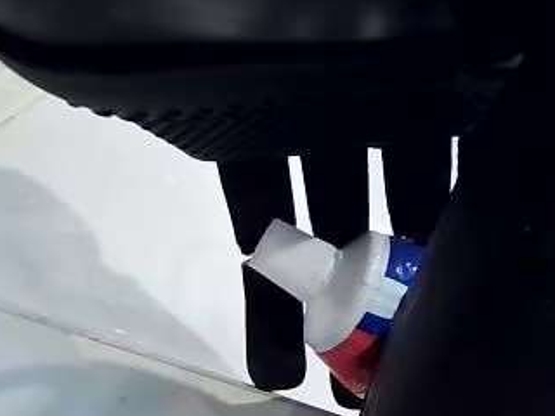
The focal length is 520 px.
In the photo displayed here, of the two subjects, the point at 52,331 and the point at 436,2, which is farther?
the point at 52,331

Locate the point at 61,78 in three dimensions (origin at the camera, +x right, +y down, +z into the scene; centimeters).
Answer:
(-2.3, -1.3, 6.6)

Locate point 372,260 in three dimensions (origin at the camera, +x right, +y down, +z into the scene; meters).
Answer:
(0.016, 0.009, 0.089)

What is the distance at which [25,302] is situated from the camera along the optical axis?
157mm

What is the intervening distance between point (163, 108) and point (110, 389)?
96 millimetres

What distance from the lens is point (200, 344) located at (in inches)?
6.25

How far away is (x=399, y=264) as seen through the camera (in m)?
0.088

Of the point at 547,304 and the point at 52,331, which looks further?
the point at 52,331

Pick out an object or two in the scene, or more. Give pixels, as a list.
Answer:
- white cap (302,264)

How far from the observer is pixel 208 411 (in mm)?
140

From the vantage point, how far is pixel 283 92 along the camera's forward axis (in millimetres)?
65

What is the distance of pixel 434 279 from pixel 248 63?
2.9 cm

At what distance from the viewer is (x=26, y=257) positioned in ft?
0.561

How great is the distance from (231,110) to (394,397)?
4.1 centimetres

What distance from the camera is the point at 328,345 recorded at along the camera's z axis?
8.8 centimetres

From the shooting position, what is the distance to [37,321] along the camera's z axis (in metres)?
0.153

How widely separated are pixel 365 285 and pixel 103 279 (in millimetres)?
107

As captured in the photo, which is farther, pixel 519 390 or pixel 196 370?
pixel 196 370
